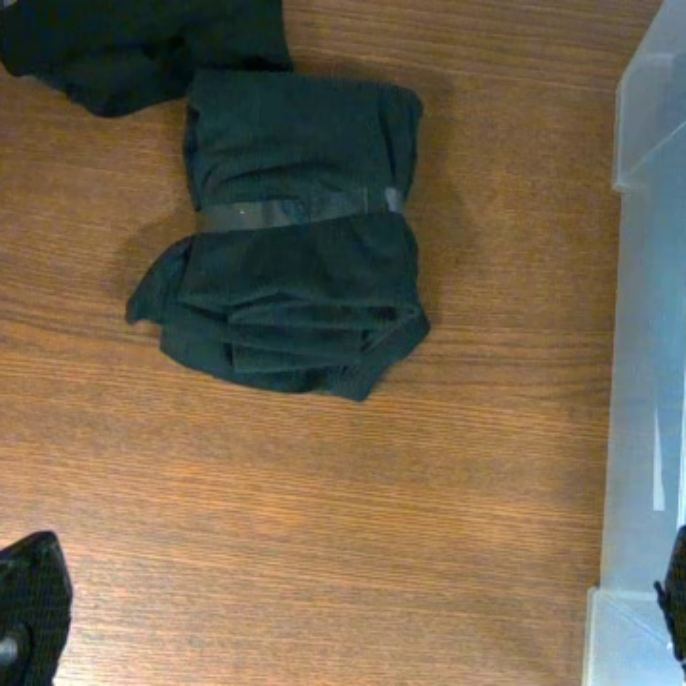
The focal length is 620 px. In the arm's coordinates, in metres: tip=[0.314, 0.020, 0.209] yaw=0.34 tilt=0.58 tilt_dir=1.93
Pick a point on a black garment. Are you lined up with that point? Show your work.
Black garment: at (119, 50)
Spot straight below the gripper: (374, 466)
Offset right in the image ≈ -0.125 m
Offset up in the image ≈ 0.197 m
Image right, in the arm's axes = (cos(yaw), sin(yaw)) = (cos(0.34), sin(0.34)) = (0.943, 0.333)
Image up, in the arm's axes = (-sin(yaw), cos(yaw)) = (-0.333, 0.943)
Move = offset right × image right + offset up × image up = -0.125 × (0.943, 0.333) + 0.197 × (-0.333, 0.943) = (-0.183, 0.144) m
Target = tip + move = (0.314, 0.020) + (-0.183, 0.144) = (0.131, 0.164) m
Distance to move = √((-0.183)² + 0.144²) = 0.233 m
Lined up (within 0.02 m)? 0.233 ≥ 0.02, so no
